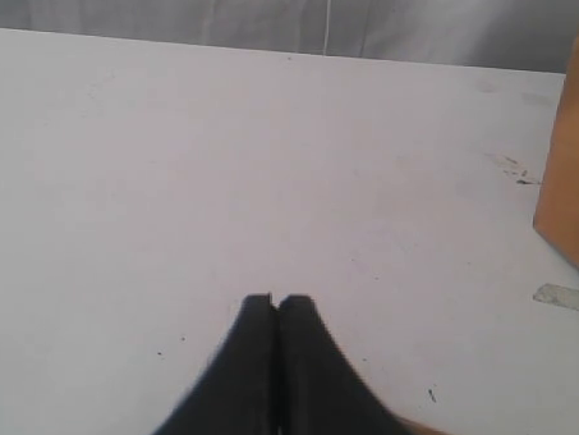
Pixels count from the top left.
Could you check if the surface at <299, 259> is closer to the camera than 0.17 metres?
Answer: No
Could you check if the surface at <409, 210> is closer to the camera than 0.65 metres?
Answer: Yes
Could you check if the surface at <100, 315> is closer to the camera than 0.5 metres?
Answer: Yes
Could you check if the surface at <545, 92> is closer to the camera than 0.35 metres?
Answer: No
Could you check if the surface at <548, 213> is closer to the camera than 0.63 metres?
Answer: Yes
